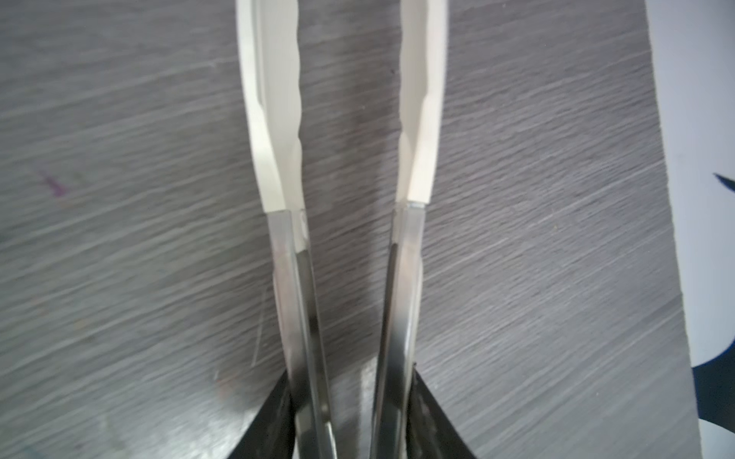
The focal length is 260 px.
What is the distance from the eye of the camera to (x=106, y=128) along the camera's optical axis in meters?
0.081

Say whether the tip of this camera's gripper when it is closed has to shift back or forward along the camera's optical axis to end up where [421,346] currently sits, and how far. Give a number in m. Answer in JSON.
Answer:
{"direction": "forward", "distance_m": 0.021}

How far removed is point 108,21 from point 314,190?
7.9cm

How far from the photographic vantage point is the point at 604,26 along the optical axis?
0.132 m

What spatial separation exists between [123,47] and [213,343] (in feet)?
0.314

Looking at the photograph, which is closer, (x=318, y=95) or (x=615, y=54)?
(x=318, y=95)

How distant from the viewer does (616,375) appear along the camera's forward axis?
0.491 ft

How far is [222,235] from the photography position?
9.1 centimetres

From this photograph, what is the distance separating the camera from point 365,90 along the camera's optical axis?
101mm

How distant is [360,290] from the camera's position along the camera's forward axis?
0.348ft

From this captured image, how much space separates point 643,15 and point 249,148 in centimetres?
21.5

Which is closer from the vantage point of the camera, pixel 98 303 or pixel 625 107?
pixel 98 303

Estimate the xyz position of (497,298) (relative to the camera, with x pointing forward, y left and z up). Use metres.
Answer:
(0.124, -0.071, -0.030)

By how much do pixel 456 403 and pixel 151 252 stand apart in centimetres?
14.1

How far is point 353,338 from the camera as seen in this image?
0.349 feet

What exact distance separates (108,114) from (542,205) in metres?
0.180

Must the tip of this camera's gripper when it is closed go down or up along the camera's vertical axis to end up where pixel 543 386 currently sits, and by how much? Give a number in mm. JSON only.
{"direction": "down", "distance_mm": 26}

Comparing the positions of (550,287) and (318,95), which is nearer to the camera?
(318,95)

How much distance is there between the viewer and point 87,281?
82 millimetres

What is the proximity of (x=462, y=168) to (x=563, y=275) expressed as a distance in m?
0.080

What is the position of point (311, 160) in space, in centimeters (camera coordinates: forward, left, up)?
(9.8, 1.5, 2.5)

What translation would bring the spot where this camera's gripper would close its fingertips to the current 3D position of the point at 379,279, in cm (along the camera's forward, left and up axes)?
(1.4, -1.3, 3.1)

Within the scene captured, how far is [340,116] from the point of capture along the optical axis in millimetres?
100

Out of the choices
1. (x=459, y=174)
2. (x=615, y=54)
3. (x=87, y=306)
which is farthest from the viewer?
(x=615, y=54)

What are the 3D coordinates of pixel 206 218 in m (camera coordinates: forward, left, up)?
(0.090, 0.050, 0.004)

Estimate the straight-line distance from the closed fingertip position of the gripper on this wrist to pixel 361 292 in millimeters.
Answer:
30

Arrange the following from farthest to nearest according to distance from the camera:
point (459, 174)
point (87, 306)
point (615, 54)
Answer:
point (615, 54) > point (459, 174) > point (87, 306)
